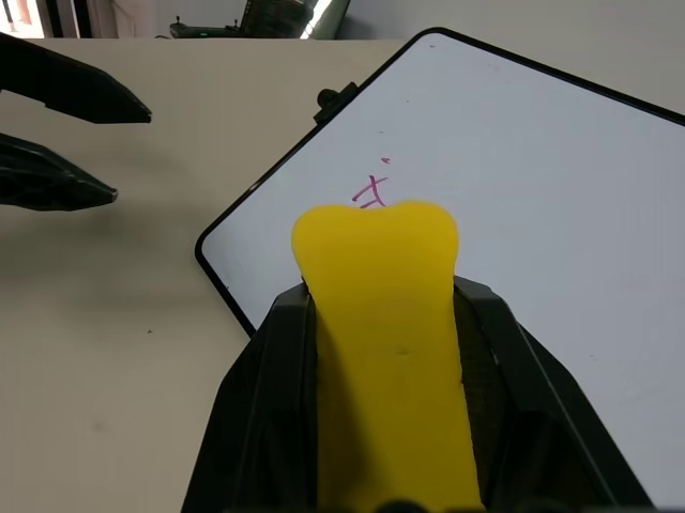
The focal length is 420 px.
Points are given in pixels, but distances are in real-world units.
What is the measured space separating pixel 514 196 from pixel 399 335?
0.129 meters

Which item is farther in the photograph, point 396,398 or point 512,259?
point 512,259

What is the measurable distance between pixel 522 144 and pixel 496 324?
0.149 m

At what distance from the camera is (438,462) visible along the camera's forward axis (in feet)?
0.248

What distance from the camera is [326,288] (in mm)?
89

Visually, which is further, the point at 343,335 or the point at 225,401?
the point at 343,335

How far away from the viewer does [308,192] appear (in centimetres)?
23.0

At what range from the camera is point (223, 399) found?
0.065 metres

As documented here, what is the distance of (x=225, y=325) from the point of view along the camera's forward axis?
21.6 centimetres

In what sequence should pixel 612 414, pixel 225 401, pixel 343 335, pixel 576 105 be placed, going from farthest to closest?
1. pixel 576 105
2. pixel 612 414
3. pixel 343 335
4. pixel 225 401

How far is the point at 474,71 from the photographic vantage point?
22.6 cm

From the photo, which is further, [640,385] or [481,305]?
[640,385]

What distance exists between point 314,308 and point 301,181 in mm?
158

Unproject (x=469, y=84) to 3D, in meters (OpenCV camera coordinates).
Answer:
(0.070, -0.091, 0.223)

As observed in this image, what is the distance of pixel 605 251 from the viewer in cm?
16.5

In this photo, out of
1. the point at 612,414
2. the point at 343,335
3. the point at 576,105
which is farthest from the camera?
the point at 576,105

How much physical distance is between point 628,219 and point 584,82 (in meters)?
0.076

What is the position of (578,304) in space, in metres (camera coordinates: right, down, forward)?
(0.093, 0.018, 0.161)

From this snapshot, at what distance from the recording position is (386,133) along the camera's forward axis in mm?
229

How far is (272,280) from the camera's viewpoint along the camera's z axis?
0.213 meters

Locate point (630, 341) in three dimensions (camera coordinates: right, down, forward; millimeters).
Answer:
(106, 31, 150)

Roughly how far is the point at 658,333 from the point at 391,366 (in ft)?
0.403

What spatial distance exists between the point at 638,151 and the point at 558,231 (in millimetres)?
50
